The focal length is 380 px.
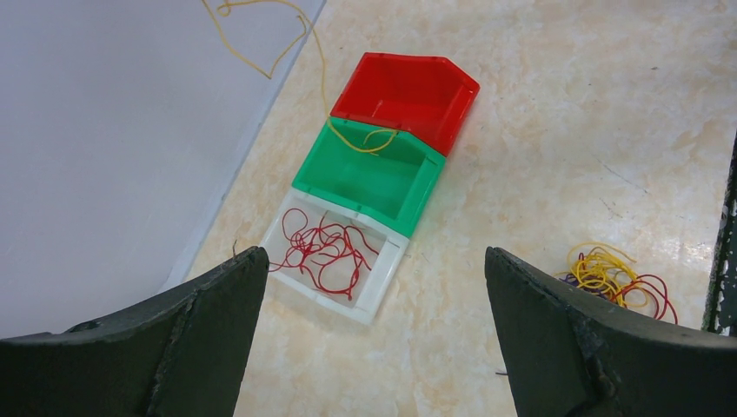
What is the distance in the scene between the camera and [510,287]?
121 mm

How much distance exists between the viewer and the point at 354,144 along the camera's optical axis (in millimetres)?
578

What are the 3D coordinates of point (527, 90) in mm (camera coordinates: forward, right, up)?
(526, 215, 166)

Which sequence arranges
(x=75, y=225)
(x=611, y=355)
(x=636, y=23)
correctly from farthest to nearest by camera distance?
(x=75, y=225) → (x=636, y=23) → (x=611, y=355)

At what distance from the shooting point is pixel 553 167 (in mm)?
470

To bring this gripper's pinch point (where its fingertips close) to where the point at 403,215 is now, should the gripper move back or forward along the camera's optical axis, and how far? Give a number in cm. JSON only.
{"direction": "forward", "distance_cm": 33.3}

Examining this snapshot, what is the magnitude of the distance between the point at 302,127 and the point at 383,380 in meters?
0.455

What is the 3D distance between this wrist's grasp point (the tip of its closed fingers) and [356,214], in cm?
32.2

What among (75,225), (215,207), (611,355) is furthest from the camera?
(215,207)

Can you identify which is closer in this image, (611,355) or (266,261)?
(611,355)

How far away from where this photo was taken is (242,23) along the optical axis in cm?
70.0

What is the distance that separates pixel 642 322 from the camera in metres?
0.076

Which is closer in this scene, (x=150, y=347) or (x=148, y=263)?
(x=150, y=347)

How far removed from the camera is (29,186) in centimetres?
49.4

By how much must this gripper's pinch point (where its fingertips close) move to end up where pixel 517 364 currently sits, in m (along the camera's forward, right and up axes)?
(-0.034, 0.044, -0.029)

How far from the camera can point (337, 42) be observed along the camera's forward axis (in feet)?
2.444

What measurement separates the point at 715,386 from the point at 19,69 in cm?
66.8

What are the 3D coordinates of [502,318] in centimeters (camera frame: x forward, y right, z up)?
(12.8, 4.4, -3.7)

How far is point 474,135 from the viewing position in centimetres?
53.4

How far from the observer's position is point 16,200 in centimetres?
48.5

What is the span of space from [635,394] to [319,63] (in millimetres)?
766

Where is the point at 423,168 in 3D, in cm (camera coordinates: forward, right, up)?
(49.4, 6.5, 5.3)

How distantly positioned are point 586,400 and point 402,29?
70.3 centimetres

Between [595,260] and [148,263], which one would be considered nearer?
[595,260]

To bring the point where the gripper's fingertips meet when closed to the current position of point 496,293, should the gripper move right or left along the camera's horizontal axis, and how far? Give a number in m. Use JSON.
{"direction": "right", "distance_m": 0.044}

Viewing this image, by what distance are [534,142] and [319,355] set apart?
0.404 metres

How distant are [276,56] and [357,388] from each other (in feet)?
2.143
